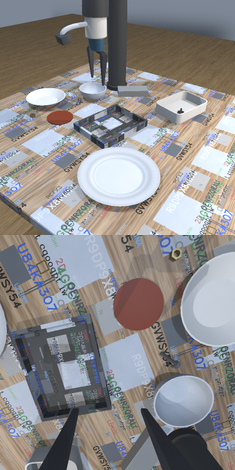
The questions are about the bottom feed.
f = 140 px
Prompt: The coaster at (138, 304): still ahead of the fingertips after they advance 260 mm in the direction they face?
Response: No

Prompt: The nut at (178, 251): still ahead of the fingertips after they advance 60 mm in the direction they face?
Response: Yes

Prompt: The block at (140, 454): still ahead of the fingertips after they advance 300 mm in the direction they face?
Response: No

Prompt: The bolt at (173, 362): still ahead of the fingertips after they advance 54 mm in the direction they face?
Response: Yes

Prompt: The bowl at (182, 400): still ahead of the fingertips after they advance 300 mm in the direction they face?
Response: No

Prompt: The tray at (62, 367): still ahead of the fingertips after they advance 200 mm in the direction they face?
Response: No

